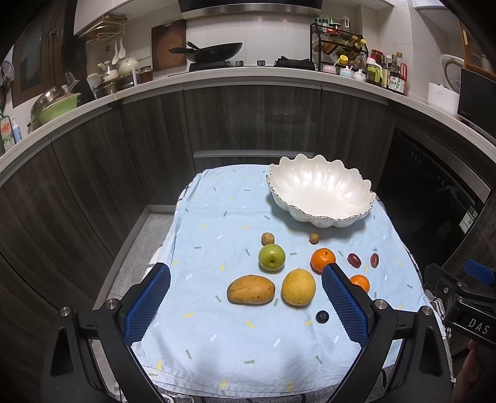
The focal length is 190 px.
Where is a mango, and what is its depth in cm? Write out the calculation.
Location: (250, 288)
Endpoints: (227, 288), (275, 291)
Size in pixels = √((275 − 227)² + (291 − 288)²) = 48 px
True size ≈ 7.5 cm
Depth = focal length × true size / size in pixels = 190 × 7.5 / 48 = 29.7 cm
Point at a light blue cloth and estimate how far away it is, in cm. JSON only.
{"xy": [216, 223], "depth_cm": 42.9}
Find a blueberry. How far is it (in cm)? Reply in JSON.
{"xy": [321, 317], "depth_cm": 25.1}
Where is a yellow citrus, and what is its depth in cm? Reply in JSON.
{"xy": [298, 287], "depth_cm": 25.6}
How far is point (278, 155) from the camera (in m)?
0.854
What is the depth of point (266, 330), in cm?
24.7
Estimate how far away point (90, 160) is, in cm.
59.2
